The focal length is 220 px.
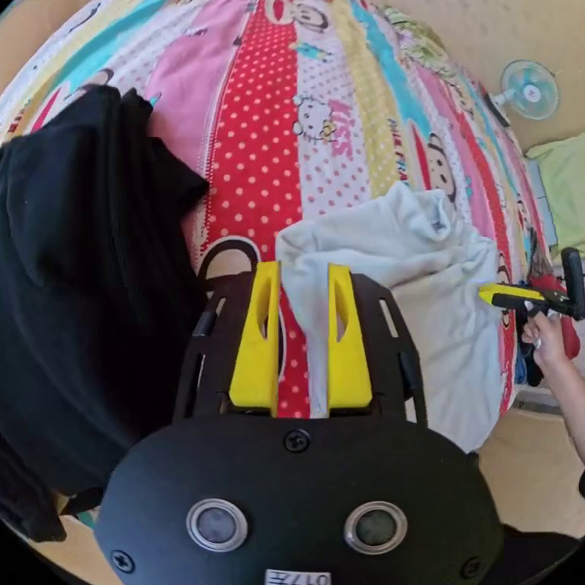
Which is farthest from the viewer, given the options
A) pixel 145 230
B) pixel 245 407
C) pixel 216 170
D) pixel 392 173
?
pixel 392 173

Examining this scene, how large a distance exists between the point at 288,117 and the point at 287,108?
0.018 meters

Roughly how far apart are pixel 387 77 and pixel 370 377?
23.31 inches

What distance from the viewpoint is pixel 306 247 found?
24.1 cm

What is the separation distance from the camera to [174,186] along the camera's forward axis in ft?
0.596

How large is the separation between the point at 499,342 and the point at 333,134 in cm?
59.6

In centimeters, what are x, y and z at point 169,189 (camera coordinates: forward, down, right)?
(17.7, -9.4, -11.9)

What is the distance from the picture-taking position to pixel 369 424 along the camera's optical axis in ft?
0.172

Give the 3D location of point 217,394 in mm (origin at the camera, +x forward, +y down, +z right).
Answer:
(67, 34, -25)

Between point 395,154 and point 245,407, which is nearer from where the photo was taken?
point 245,407

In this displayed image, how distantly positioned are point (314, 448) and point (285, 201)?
230 mm

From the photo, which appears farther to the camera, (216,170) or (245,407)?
(216,170)

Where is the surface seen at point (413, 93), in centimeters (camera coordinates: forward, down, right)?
(34.2, -47.8, 29.0)

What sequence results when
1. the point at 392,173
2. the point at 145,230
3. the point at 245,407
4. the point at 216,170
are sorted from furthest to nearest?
1. the point at 392,173
2. the point at 216,170
3. the point at 145,230
4. the point at 245,407

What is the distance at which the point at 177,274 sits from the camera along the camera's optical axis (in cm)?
17.1

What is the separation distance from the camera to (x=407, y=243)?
271 millimetres

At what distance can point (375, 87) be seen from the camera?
0.290 metres

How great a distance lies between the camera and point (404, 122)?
30.9 cm

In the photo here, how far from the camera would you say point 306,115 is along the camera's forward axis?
24.1cm

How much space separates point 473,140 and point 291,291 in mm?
750

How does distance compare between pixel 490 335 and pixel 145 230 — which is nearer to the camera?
pixel 145 230

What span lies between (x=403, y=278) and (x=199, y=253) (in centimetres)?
24.3

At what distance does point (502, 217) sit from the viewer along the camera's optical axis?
43.5cm
